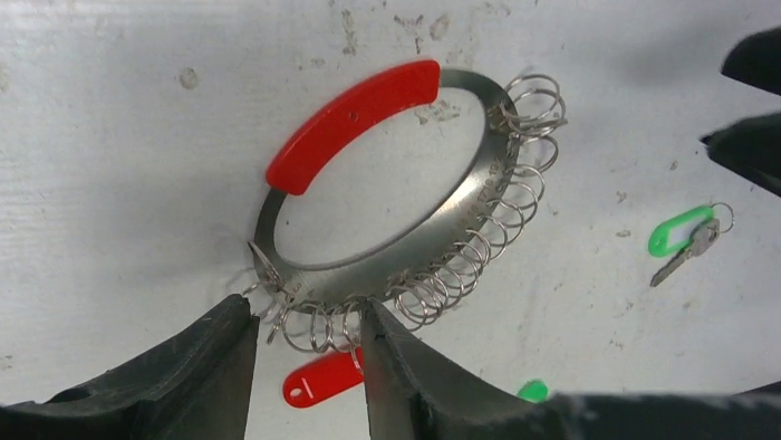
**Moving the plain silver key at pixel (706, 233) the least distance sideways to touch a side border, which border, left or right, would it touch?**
right

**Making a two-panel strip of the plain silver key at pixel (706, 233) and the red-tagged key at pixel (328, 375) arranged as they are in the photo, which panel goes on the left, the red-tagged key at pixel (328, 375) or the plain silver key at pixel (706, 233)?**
the red-tagged key

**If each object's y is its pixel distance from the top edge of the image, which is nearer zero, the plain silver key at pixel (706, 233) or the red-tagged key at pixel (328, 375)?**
the plain silver key

